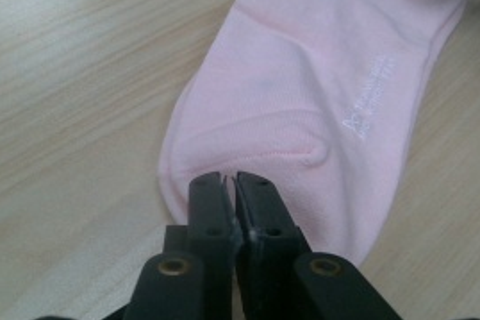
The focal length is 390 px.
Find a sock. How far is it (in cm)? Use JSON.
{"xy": [295, 113], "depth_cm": 12.8}
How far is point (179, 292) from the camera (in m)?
0.063
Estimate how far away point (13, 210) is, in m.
0.121
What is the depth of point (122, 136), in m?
0.136
